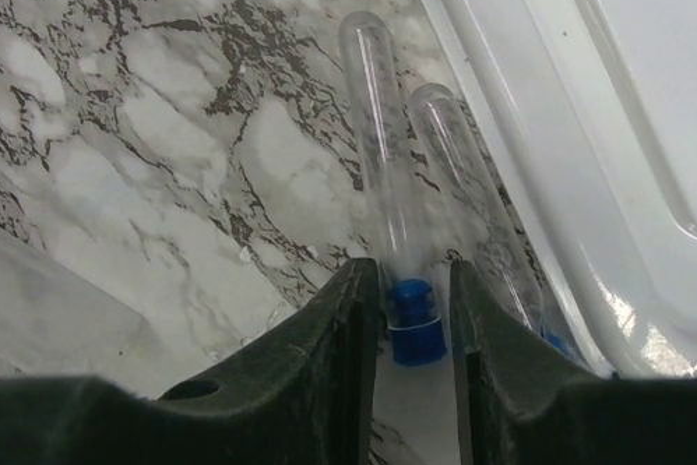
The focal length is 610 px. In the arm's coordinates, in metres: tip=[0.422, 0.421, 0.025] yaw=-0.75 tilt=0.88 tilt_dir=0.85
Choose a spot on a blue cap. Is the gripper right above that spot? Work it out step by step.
Blue cap: pixel (415, 324)
Going straight down, the gripper lands at: (412, 271)
Offset right in the image ~ 0.001 m
Offset up in the image ~ -0.013 m
Image right, in the arm's axes = (cos(yaw), sin(yaw)) = (cos(-0.75), sin(-0.75)) = (0.732, -0.682)
Image up, in the arm's axes = (-sin(yaw), cos(yaw)) = (0.682, 0.732)
Move = offset right * image right + offset up * image up = 0.001 * (0.732, -0.682) + (-0.013) * (0.682, 0.732) = (-0.008, -0.010) m
Target = tip + move = (0.422, 0.421) + (-0.008, -0.010) = (0.414, 0.411) m
Distance to move = sqrt((-0.008)**2 + (-0.010)**2) = 0.013 m
Lined up (within 0.02 m)? 0.013 < 0.02, so yes
